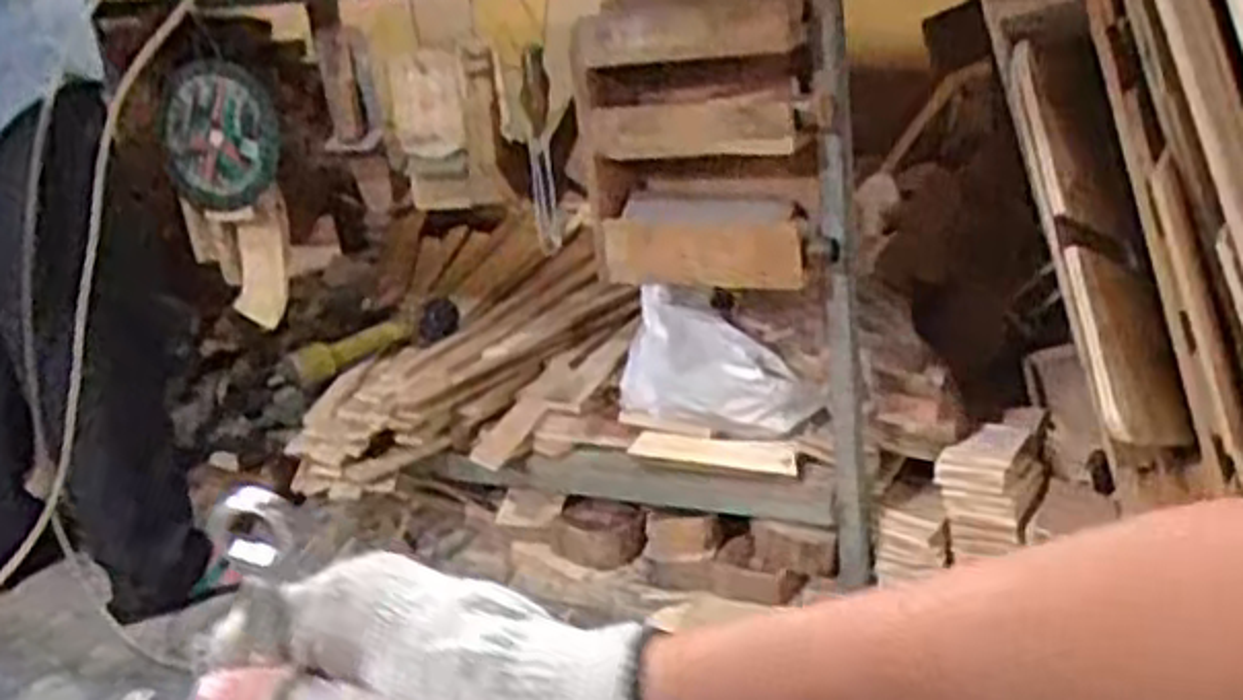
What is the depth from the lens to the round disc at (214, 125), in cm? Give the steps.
Edge pixels: (218, 58), (218, 211)
Actual size parallel to the image plane ~ 20.9 cm
Size in pixels = 211 - 58 = 153 px
Focal length ~ 1220 px
Depth = focal length * actual size / size in pixels = 1220 * 20.9 / 153 = 166.7 cm
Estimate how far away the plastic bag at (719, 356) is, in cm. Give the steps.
Edge pixels: (627, 356), (823, 402)
Actual size parallel to the image plane ~ 26.1 cm
Size in pixels = sqrt((823 - 627)**2 + (402 - 356)**2) = 201 px
Depth = focal length * actual size / size in pixels = 1220 * 26.1 / 201 = 158.4 cm
